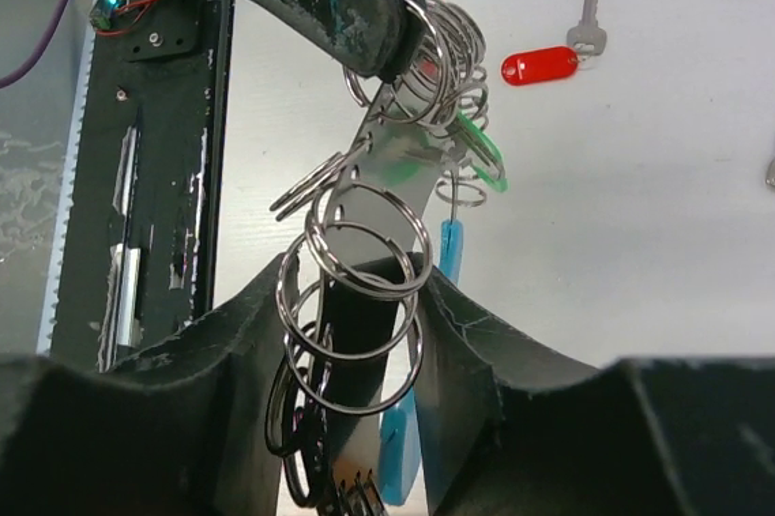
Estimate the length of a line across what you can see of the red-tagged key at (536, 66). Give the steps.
Actual size ≈ 4.9 cm
Endpoints: (501, 72), (578, 59)
Size in the image = sqrt((578 - 501)^2 + (72 - 59)^2) = 78 px
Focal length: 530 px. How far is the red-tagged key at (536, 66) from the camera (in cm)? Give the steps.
Depth = focal length * actual size / size in the image = 530 * 4.9 / 78 = 33.3 cm
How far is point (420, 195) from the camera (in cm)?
16.1
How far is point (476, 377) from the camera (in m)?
0.07
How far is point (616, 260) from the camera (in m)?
0.31
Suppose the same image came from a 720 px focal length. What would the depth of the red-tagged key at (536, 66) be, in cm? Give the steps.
Depth = focal length * actual size / size in the image = 720 * 4.9 / 78 = 45.2 cm
